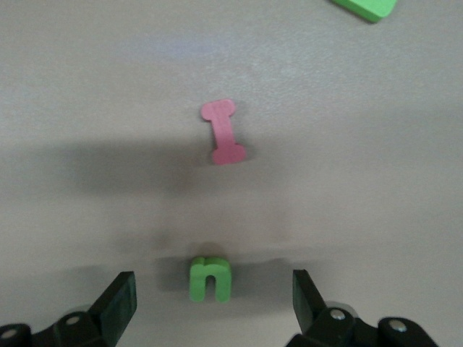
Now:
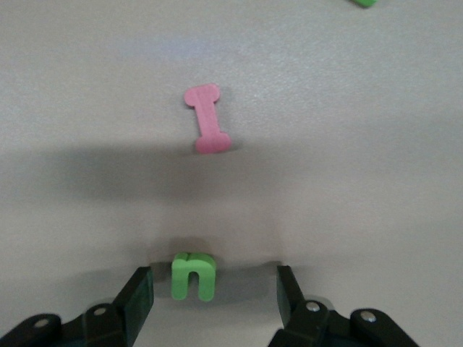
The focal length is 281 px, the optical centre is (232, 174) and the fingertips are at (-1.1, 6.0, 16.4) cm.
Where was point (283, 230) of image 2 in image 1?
[294, 227]
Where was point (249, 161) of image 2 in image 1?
[261, 170]
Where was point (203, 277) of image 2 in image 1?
[220, 280]
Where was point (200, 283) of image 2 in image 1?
[217, 286]
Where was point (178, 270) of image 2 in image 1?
[195, 275]
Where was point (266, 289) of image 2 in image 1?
[279, 283]
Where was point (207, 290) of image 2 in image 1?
[224, 292]
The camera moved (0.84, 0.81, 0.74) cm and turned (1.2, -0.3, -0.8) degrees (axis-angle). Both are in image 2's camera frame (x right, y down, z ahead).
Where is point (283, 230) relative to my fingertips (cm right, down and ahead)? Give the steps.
Same point in image 1: (294, 227)
Lens distortion: small
With the camera's turn undone = (294, 227) rotated by (-1.2, 0.3, 0.8) degrees = (295, 234)
Disparity in x = 295 − 283 = 12 px
Pixels from centre = 295 − 232 = 63 px
Depth = (focal length × move right − pixels from centre × move ahead) ÷ disparity = (281 × 0.84 − 63 × 0.74) ÷ 12 = (236.04 − 46.62) ÷ 12 = 189.42 ÷ 12 = 15.8 cm
Right of the camera = (x − centre x) × depth ÷ focal length = (283 − 232) × 15.8 ÷ 281 = 2.9 cm
Down from the camera = (y − centre y) × depth ÷ focal length = (230 − 174) × 15.8 ÷ 281 = 3.1 cm
Offset = (right, down, depth) − fingertips = (2.9, 3.1, 15.8) − (-1.1, 6.0, 16.4) = (4.0, -2.9, -0.6) cm
Is that point where the fingertips would close? no
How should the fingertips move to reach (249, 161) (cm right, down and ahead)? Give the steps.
Same point in image 1: (261, 170)
Lens distortion: small
With the camera's turn undone = (261, 170) rotated by (-1.2, 0.3, 0.8) degrees = (262, 176)
Disparity in y = 176 − 161 = 15 px
Pixels from centre = 176 − 174 = 2 px
Depth = (focal length × move down − pixels from centre × move ahead) ÷ disparity = (281 × 0.81 − 2 × 0.74) ÷ 15 = (227.61 − 1.48) ÷ 15 = 226.13 ÷ 15 = 15.1 cm
Right of the camera = (x − centre x) × depth ÷ focal length = (249 − 232) × 15.1 ÷ 281 = 0.9 cm
Down from the camera = (y − centre y) × depth ÷ focal length = (161 − 174) × 15.1 ÷ 281 = -0.7 cm
Offset = (right, down, depth) − fingertips = (0.9, -0.7, 15.1) − (-1.1, 6.0, 16.4) = (2.0, -6.7, -1.3) cm
Is that point where the fingertips would close? no
